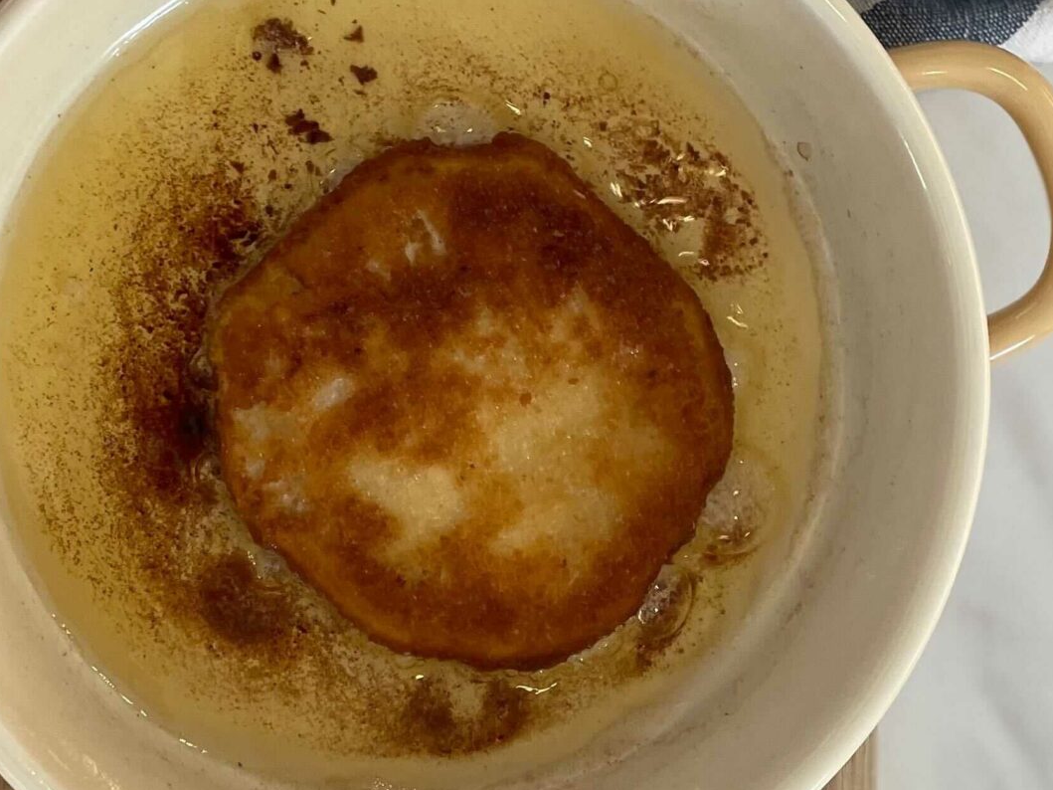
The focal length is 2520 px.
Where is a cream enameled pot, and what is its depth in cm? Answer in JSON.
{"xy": [726, 708], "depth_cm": 57.7}
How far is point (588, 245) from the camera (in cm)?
58.3
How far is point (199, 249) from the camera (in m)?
0.588
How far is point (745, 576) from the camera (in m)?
0.588
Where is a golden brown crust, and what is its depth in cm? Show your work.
Position in the image: (471, 406)
Opposite edges: (313, 207), (638, 604)
Size in pixels = √((638 - 313)² + (604 - 207)²) = 513 px
True size ≈ 11.8 cm
Depth = focal length · true size / size in pixels = 2520 · 11.8 / 513 = 58.0 cm
